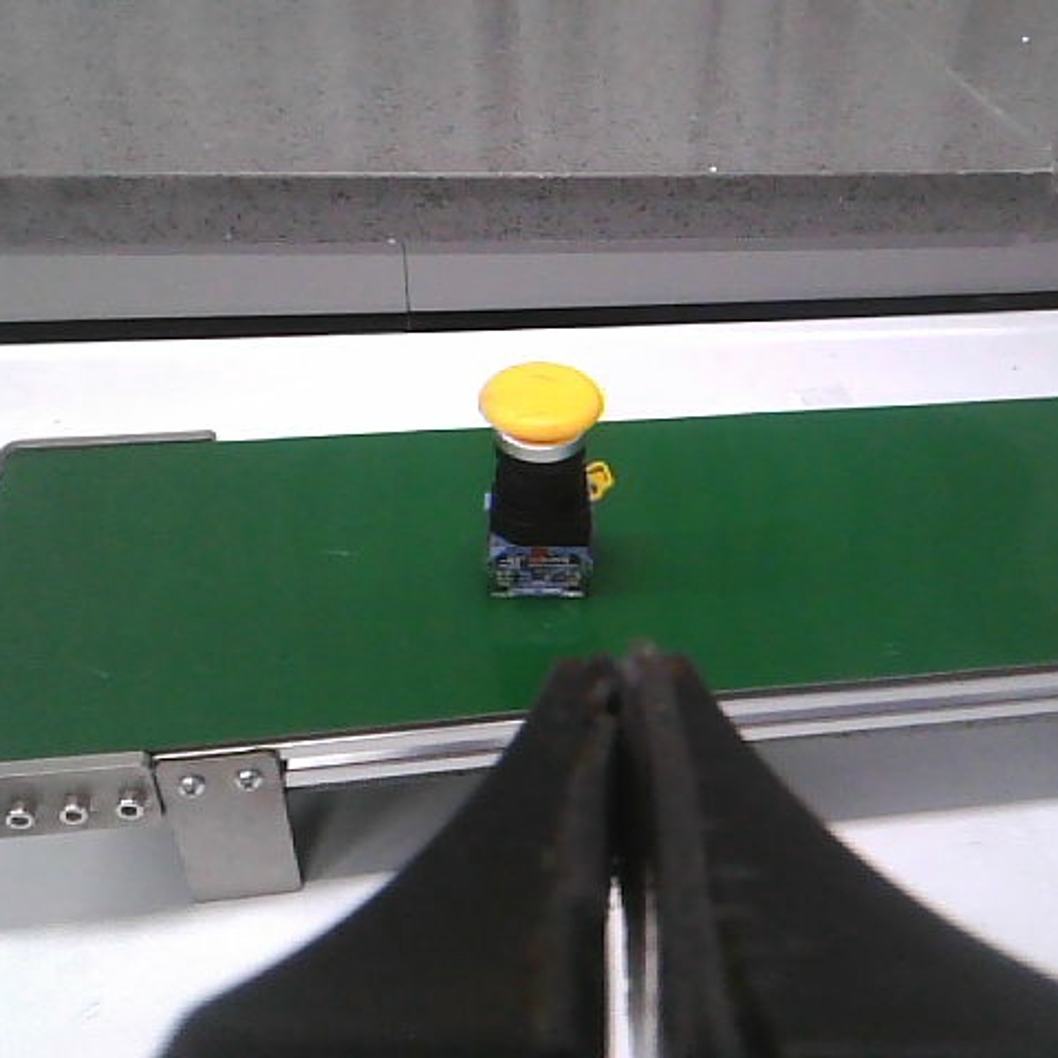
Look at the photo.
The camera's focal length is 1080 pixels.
Operator: What's the grasp width for the yellow button? [mm]
Robot: 38 mm
